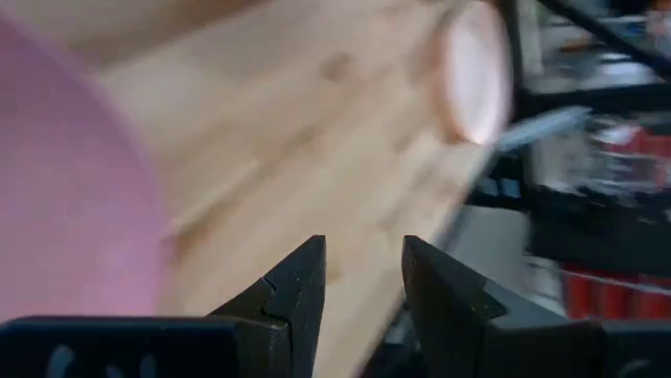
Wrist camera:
Does the TCP fall short of the pink plate at (85, 246) after 2.3 cm along its heading? (yes/no)
Yes
Is the pink plate at (85, 246) rightward of where the gripper currently is? (yes/no)
No
